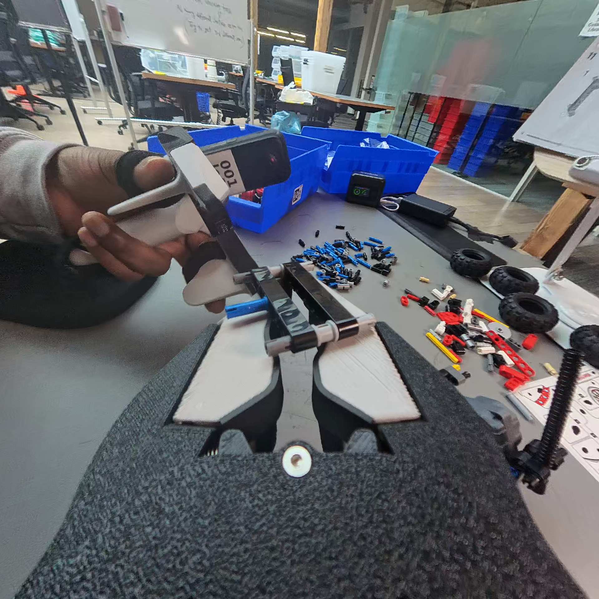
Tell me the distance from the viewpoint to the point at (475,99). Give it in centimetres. About 364.1 centimetres
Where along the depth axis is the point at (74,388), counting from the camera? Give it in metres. About 0.192 metres
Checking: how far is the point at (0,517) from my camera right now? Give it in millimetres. About 136 millimetres
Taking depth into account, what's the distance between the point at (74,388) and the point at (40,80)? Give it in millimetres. About 5919 millimetres
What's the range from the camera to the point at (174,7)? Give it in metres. About 1.621 metres
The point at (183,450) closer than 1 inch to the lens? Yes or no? No
